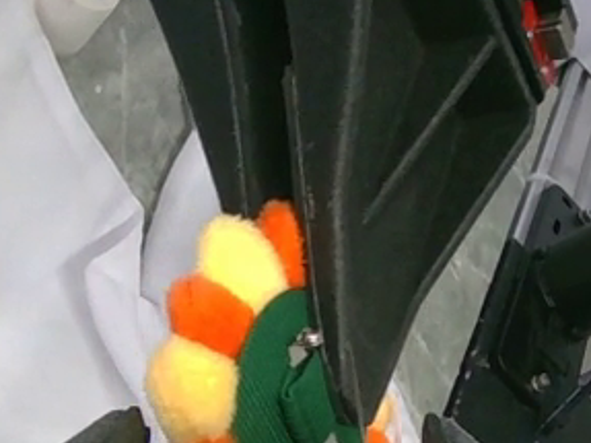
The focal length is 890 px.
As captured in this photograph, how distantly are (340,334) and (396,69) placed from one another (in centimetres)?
5.3

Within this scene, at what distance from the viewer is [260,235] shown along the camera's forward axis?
0.507 ft

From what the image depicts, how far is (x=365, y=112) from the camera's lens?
0.164 m

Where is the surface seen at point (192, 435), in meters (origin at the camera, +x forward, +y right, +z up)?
(0.132, -0.015, -0.032)

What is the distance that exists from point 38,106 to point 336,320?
279 mm

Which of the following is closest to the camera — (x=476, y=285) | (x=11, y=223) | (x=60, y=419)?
(x=60, y=419)

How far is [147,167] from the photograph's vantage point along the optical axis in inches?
17.22

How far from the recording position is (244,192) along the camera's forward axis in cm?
16.7

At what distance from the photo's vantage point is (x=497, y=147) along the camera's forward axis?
0.188 m

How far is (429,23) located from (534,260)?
44.4 centimetres

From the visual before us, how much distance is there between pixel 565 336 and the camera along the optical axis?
22.72 inches

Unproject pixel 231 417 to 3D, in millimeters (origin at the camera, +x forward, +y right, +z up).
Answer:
(136, -10, -30)

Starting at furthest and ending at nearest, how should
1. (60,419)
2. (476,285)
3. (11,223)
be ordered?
(476,285)
(11,223)
(60,419)

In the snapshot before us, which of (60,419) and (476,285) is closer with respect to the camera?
(60,419)

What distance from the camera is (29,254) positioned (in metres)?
0.371

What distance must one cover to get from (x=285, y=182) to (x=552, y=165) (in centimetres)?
56.8

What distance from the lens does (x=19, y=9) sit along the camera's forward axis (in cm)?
40.2

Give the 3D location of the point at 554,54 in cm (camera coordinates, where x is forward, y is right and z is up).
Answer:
(19.3, 5.5, 3.5)

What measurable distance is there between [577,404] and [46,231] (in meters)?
0.348

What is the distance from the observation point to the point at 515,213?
2.080 feet

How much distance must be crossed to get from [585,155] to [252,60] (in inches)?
24.71

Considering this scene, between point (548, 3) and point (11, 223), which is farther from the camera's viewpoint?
point (11, 223)

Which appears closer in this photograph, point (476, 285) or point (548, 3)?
point (548, 3)
